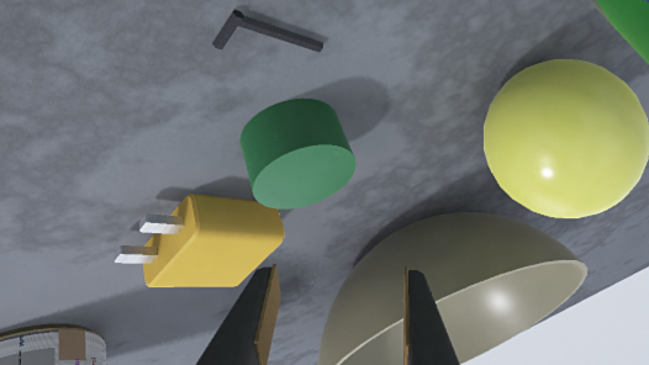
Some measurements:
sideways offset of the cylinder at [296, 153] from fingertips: left: 0.022 meters
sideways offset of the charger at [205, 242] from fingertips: left: 0.062 meters
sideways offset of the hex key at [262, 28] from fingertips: left: 0.029 meters
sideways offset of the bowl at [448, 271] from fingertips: right: 0.037 meters
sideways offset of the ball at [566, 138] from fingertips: right: 0.074 meters
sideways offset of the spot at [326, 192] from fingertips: left: 0.015 meters
